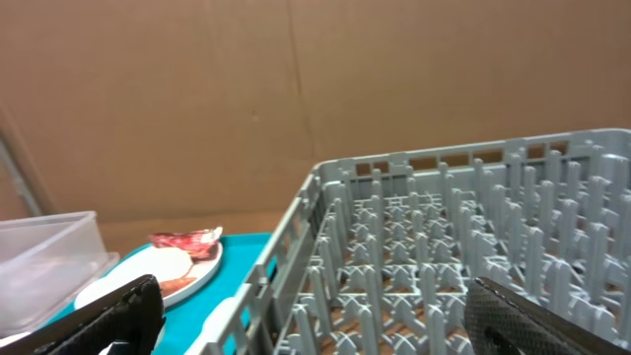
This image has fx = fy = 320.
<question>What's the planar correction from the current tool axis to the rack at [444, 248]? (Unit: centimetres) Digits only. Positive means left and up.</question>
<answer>-16.9, -18.6</answer>
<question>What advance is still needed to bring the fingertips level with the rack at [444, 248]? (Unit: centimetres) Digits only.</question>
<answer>26.7</answer>
